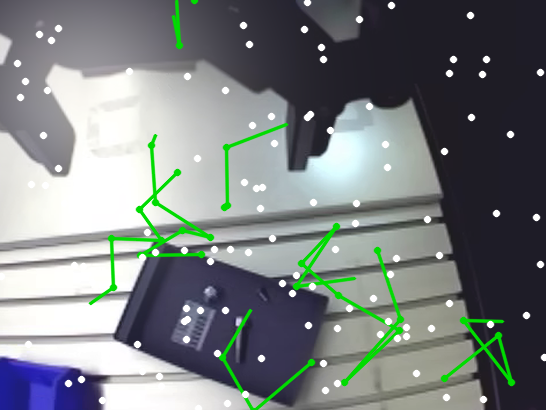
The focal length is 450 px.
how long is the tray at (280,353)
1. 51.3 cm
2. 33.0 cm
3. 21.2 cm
3. 21.2 cm

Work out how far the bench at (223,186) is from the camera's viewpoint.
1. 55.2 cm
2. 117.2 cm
1. 55.2 cm

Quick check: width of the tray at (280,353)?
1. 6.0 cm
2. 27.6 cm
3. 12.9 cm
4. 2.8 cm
3. 12.9 cm

